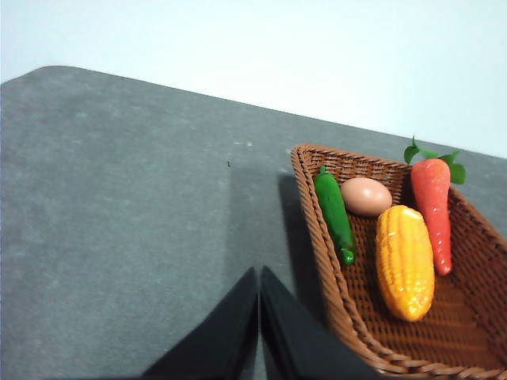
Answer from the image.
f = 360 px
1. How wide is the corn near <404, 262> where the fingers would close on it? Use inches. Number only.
1.8
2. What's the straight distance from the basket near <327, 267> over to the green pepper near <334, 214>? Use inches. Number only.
4.7
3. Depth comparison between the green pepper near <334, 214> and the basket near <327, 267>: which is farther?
green pepper
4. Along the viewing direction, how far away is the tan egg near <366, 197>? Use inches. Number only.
15.7
